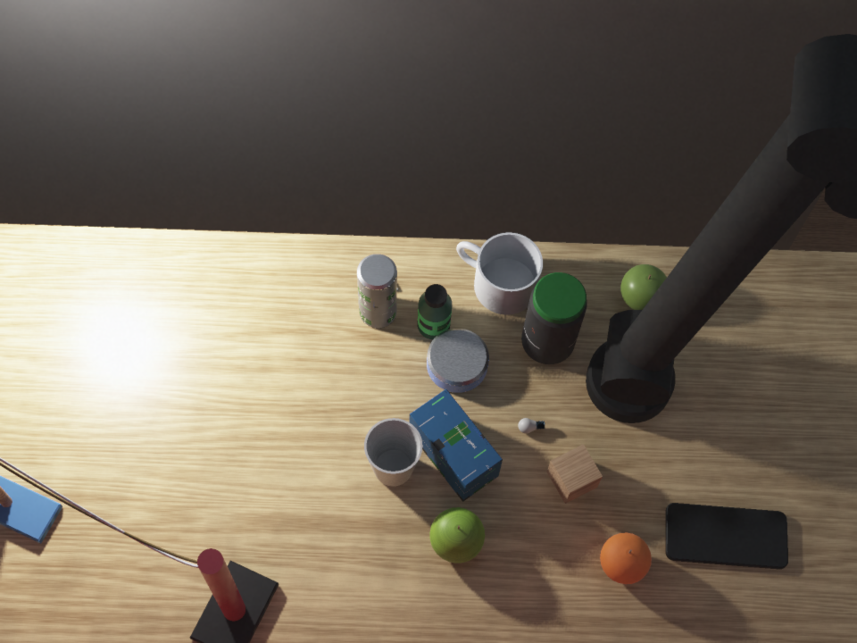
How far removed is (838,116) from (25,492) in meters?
1.145

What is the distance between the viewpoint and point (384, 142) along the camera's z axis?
2.246 meters

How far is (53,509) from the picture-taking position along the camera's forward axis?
176.8 centimetres

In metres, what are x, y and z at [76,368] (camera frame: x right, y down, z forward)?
(-0.485, 0.065, 1.865)

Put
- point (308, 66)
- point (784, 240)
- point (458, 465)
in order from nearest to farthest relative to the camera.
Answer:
point (458, 465)
point (308, 66)
point (784, 240)

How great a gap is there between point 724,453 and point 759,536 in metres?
0.122

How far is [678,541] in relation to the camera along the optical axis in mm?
1779

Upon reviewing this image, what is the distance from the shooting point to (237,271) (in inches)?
76.01

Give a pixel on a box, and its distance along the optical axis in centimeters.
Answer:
(455, 445), 175.6 centimeters

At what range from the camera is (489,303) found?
189.7 cm

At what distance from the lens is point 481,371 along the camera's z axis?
1.841 meters

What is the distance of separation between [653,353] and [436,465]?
33.3 cm

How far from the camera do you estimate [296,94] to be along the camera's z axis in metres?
2.121

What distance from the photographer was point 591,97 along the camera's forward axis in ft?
6.923

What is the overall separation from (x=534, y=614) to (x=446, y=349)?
1.224ft

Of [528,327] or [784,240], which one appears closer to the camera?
[528,327]

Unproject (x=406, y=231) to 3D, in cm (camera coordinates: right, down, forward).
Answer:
(-4.1, -16.8, 253.3)

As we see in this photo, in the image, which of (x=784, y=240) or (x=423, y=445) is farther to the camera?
(x=784, y=240)

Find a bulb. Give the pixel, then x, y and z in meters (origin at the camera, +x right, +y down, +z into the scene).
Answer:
(530, 425), at (0.138, 0.140, 1.827)
